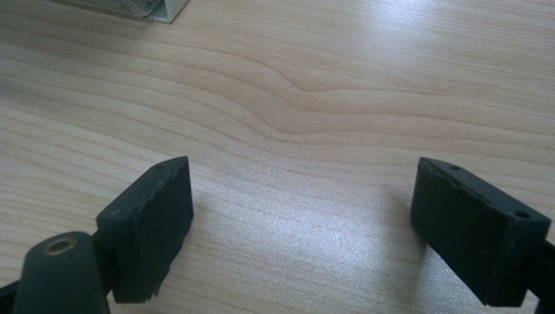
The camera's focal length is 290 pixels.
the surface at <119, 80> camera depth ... 0.14 meters.
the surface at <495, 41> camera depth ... 0.15 meters.
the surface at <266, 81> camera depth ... 0.14 meters.
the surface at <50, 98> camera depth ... 0.13 meters.
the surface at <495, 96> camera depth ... 0.13 meters.
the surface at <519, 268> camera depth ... 0.06 meters.
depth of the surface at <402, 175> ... 0.12 meters.
